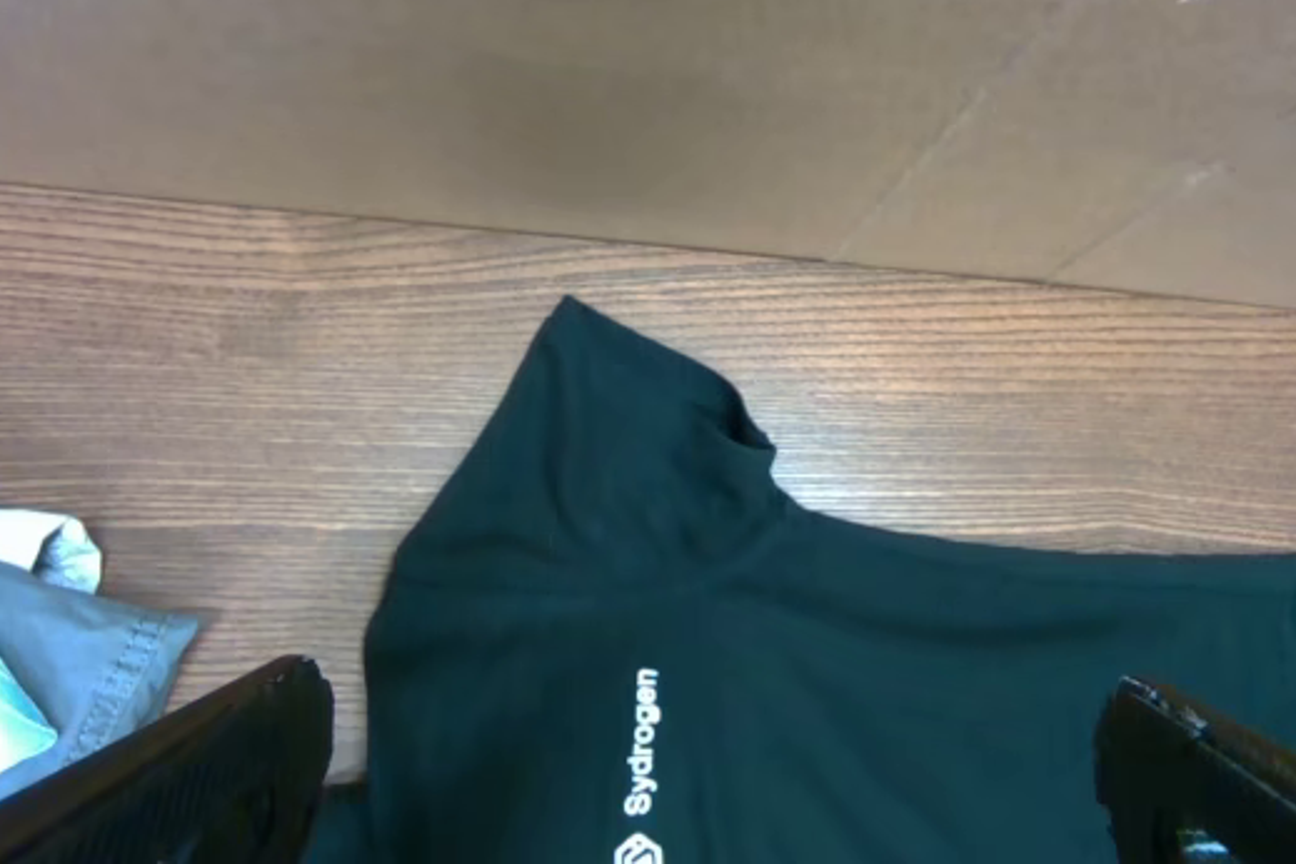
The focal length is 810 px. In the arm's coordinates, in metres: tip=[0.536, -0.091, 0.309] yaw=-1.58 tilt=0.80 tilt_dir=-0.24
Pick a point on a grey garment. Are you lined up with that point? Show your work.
Grey garment: at (93, 650)
Going straight down, the gripper lands at: (559, 687)
Gap right in the picture ≈ -0.178 m
Gap up in the picture ≈ 0.010 m
Picture right, in the arm's axes = (cos(yaw), sin(yaw)) = (cos(-1.58), sin(-1.58)) = (-0.009, -1.000)
Picture up, in the arm's axes = (-sin(yaw), cos(yaw)) = (1.000, -0.009)
Move = gap right × picture right + gap up × picture up = -0.178 × (-0.009, -1.000) + 0.010 × (1.000, -0.009) = (0.012, 0.178) m
New position = tip + move = (0.536, -0.091) + (0.012, 0.178) = (0.548, 0.087) m
Length of the move = √(0.012² + 0.178²) = 0.178 m
Lined up (within 0.02 m)? 0.178 ≥ 0.02, so no
